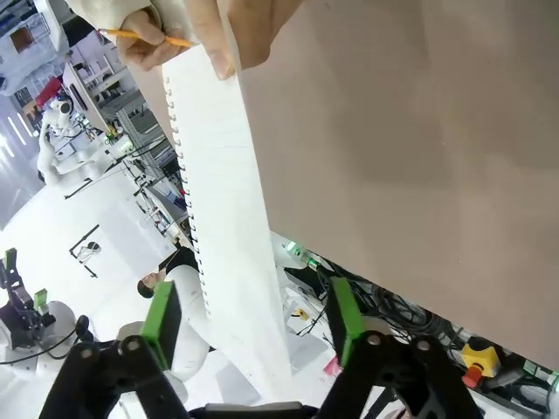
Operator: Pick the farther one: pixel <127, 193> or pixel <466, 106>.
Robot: pixel <127, 193>
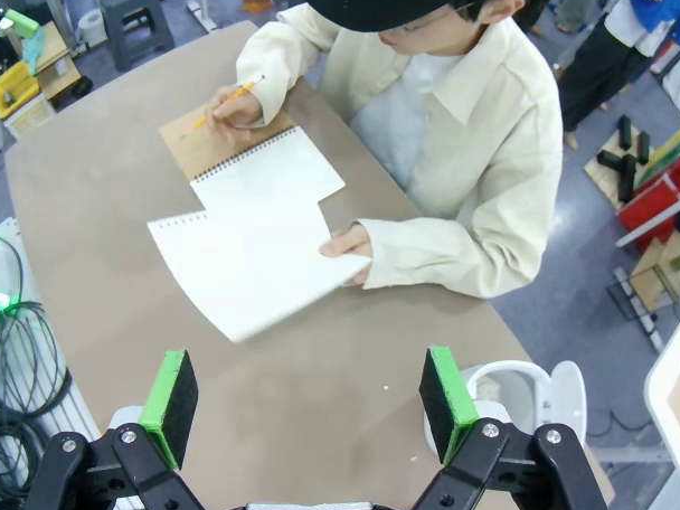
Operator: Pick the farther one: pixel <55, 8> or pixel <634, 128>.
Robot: pixel <634, 128>
